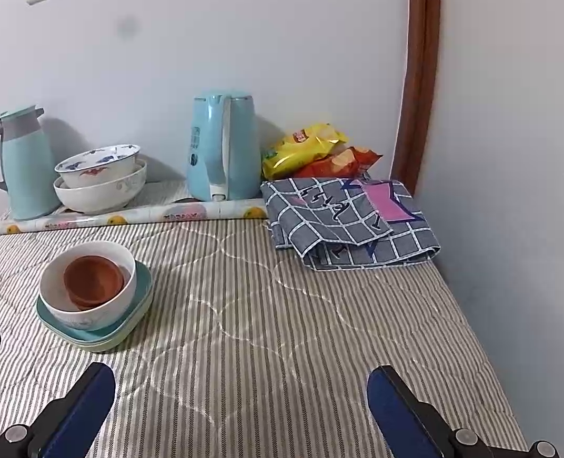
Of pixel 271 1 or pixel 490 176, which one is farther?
pixel 271 1

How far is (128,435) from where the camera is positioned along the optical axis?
23.9cm

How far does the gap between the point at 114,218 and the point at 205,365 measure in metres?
0.345

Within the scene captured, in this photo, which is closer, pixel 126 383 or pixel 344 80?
pixel 126 383

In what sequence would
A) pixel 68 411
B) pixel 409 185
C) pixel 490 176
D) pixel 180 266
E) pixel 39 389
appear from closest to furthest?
pixel 68 411
pixel 39 389
pixel 180 266
pixel 490 176
pixel 409 185

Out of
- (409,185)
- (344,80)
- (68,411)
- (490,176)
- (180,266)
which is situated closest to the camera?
(68,411)

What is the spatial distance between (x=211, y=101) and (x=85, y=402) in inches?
19.02

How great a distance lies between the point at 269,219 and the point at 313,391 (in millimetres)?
297

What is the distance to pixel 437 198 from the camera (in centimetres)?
68.1

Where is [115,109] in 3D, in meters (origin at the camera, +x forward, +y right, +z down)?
(0.611, -0.351, -0.277)

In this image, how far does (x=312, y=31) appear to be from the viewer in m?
0.607

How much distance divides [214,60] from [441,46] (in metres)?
0.493

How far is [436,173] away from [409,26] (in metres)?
0.355

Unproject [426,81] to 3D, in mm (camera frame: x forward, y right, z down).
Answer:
(639, 336, -346)

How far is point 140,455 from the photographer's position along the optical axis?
0.224 m

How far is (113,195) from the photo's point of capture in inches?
20.62

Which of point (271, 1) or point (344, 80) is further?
point (344, 80)

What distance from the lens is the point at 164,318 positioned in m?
0.372

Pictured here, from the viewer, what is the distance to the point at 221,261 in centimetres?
47.5

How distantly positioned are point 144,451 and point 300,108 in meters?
0.688

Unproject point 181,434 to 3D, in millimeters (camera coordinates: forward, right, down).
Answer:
(250, -91, 192)

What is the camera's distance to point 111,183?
50.6cm

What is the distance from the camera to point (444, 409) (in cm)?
29.1
